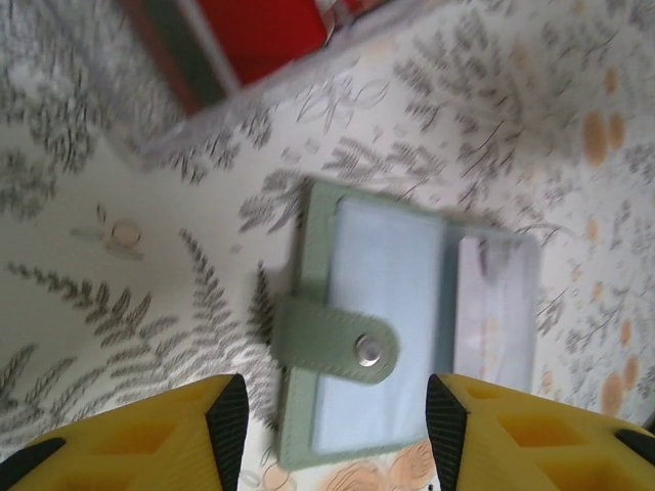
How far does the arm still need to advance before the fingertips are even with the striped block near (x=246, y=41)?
about 0.029 metres

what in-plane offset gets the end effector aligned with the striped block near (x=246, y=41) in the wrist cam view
0.021 metres left, 0.074 metres up

